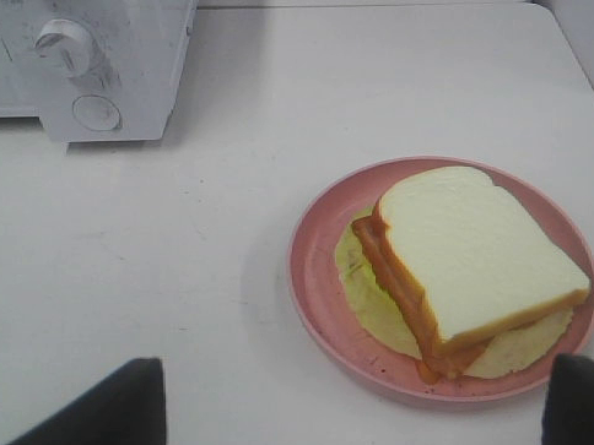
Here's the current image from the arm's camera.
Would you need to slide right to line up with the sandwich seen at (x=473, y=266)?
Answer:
Yep.
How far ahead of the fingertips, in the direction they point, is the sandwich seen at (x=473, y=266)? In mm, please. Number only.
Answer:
252
